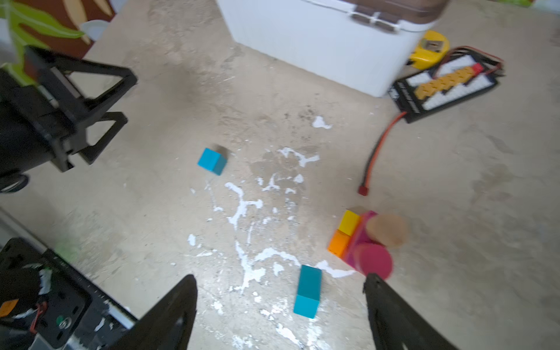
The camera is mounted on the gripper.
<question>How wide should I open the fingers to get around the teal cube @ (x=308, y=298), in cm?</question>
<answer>2.8 centimeters.</answer>
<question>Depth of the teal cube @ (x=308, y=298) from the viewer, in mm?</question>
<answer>244 millimeters.</answer>
